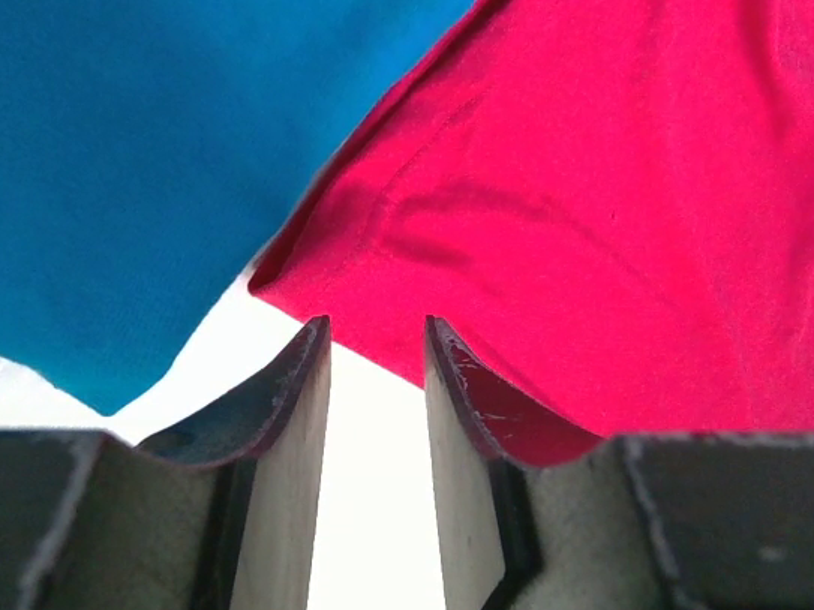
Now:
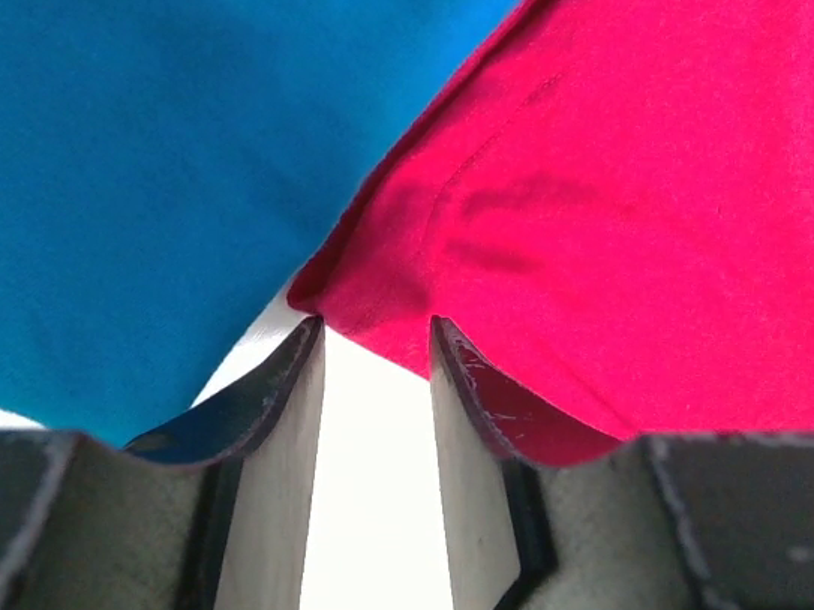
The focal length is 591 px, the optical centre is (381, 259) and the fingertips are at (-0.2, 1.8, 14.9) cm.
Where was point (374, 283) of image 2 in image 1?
[322, 271]
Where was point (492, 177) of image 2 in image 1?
[422, 184]
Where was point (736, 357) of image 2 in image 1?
[636, 343]
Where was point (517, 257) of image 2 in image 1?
[445, 252]
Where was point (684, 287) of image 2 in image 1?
[588, 281]
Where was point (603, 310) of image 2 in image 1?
[521, 301]
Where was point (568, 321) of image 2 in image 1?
[492, 310]
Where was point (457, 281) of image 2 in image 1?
[394, 271]
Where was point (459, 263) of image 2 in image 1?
[395, 256]
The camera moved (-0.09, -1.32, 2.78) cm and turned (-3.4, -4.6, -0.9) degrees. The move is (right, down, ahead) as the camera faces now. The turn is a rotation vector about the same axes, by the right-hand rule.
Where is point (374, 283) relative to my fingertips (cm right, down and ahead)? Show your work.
In image 1: (322, 271)
Lens distortion: small
With the camera's turn undone = (322, 271) rotated by (3.4, 4.6, 0.9) degrees = (370, 235)
Parallax in y = 235 − 283 = -48 px
Pixels from centre = 235 − 259 = -24 px
Depth = (focal length × move down − pixels from centre × move ahead) ÷ parallax = (591 × (-1.32) − (-24) × 2.78) ÷ (-48) = (-780.12 − (-66.72)) ÷ (-48) = -713.4 ÷ (-48) = 14.9 cm
Right of the camera = (x − centre x) × depth ÷ focal length = (374 − 381) × 14.9 ÷ 591 = -0.2 cm
Down from the camera = (y − centre y) × depth ÷ focal length = (283 − 259) × 14.9 ÷ 591 = 0.6 cm
Offset = (right, down, depth) − fingertips = (-0.2, 0.6, 14.9) − (-0.2, 1.8, 14.9) = (0.0, -1.2, 0.0) cm
Between the fingers? maybe
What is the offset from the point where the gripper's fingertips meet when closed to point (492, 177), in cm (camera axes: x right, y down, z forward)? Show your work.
In image 1: (422, 184)
Lens distortion: small
With the camera's turn undone = (422, 184) rotated by (3.4, 4.6, 0.9) degrees = (472, 148)
Parallax in y = 148 − 177 = -29 px
Pixels from centre = 148 − 259 = -111 px
Depth = (focal length × move down − pixels from centre × move ahead) ÷ parallax = (591 × (-1.32) − (-111) × 2.78) ÷ (-29) = (-780.12 − (-308.58)) ÷ (-29) = -471.54 ÷ (-29) = 16.3 cm
Right of the camera = (x − centre x) × depth ÷ focal length = (492 − 381) × 16.3 ÷ 591 = 3.1 cm
Down from the camera = (y − centre y) × depth ÷ focal length = (177 − 259) × 16.3 ÷ 591 = -2.3 cm
Offset = (right, down, depth) − fingertips = (3.1, -2.3, 16.3) − (-0.2, 1.8, 14.9) = (3.3, -4.1, 1.4) cm
Between the fingers? no
